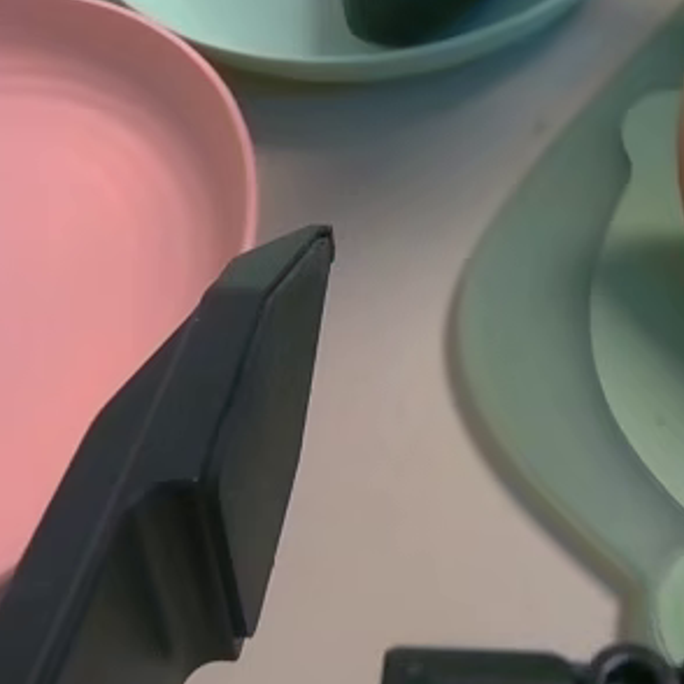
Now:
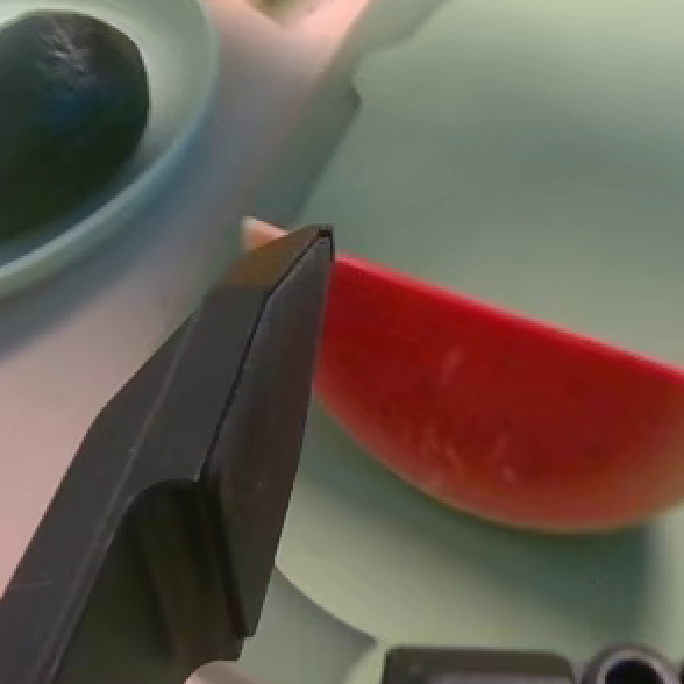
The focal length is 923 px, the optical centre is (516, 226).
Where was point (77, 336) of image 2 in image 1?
[456, 137]
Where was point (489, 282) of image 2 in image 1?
out of view
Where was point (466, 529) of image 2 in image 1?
out of view
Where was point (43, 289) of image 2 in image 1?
[429, 83]
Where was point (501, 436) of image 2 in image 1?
out of view
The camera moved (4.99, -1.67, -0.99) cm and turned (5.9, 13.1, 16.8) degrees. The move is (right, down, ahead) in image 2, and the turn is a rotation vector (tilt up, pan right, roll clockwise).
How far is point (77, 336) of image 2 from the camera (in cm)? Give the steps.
In image 1: (456, 137)
Lens distortion: small
Without the rotation = (456, 137) rotated by (-5.9, -13.1, -16.8) degrees = (230, 283)
Shift in x = 230 - 77 = 153 px
Pixels from centre = 230 - 516 = -286 px
Depth = (focal length * move right - pixels from centre * move ahead) / shift = (923 * 4.99 - (-286) * (-0.99)) / 153 = (4605.77 - 283.14) / 153 = 4322.63 / 153 = 28.3 cm
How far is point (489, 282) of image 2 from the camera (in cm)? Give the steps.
In image 1: out of view, so can't triangulate
Depth by eye ~ 28.9 cm
